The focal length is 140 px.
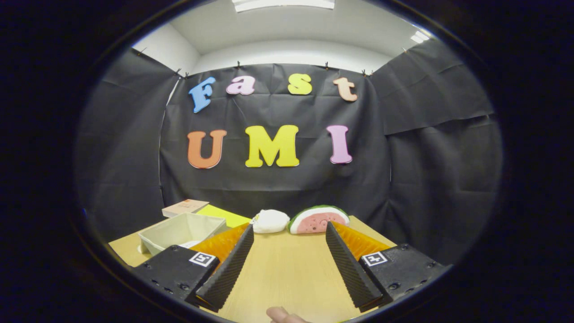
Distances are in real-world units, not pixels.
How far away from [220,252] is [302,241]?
1.801 feet

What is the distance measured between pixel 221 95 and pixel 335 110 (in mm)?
886

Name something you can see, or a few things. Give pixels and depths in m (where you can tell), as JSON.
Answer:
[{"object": "watermelon shoe", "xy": [319, 220], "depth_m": 0.596}, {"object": "wooden table", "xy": [287, 273]}, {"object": "white shoe", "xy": [270, 221], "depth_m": 0.604}]

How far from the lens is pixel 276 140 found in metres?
0.94

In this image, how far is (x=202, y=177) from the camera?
869 mm

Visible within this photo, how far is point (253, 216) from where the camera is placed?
2.934 ft

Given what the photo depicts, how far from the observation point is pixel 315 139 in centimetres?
96.5

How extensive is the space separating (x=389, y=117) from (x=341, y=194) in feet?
2.53

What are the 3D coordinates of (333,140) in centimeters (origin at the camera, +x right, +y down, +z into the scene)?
(29.1, -19.5, 95.8)

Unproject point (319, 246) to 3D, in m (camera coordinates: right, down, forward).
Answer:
(0.111, 0.370, 0.476)

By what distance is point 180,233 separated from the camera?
14.09 inches

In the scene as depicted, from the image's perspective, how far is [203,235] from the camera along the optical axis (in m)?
0.40

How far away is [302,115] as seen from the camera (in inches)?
38.21

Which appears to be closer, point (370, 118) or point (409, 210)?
point (409, 210)

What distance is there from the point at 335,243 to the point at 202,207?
750mm

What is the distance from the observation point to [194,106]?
0.87 metres

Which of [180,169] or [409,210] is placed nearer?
[409,210]
